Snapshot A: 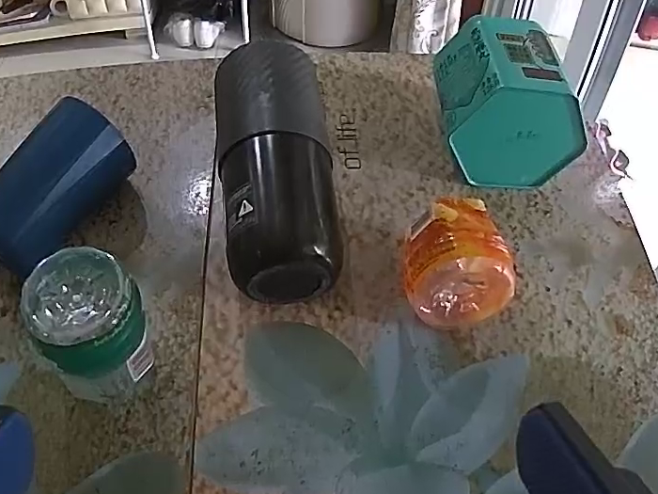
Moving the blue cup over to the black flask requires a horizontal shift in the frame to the right.
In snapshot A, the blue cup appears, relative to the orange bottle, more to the left.
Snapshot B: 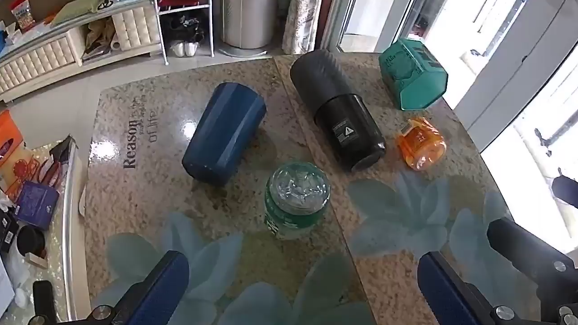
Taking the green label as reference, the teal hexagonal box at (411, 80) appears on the right side in the photo.
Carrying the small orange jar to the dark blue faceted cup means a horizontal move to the left in the frame.
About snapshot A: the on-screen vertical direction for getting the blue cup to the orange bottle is down
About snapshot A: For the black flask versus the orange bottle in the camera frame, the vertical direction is up.
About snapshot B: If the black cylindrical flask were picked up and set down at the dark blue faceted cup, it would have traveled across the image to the left.
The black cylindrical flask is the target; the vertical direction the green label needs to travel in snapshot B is up.
